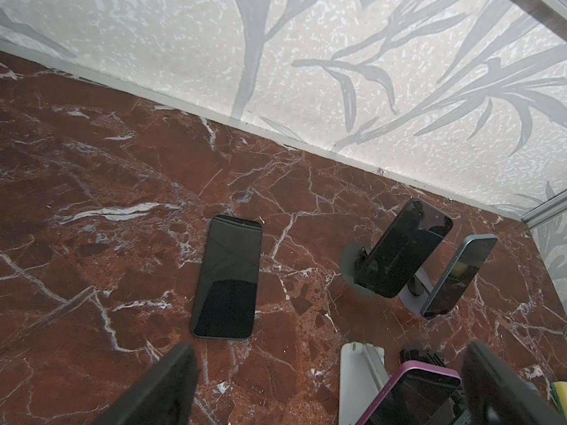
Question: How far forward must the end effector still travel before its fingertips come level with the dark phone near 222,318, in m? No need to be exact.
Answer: 0.20 m in the pointing direction.

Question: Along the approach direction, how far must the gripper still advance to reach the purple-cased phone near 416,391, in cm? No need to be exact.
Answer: I'd say 12 cm.

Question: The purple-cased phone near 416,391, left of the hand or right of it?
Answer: Right!

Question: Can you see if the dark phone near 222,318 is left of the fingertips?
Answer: Yep

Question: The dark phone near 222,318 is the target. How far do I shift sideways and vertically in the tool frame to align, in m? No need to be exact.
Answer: Move 0.12 m to the left and 0.21 m down.

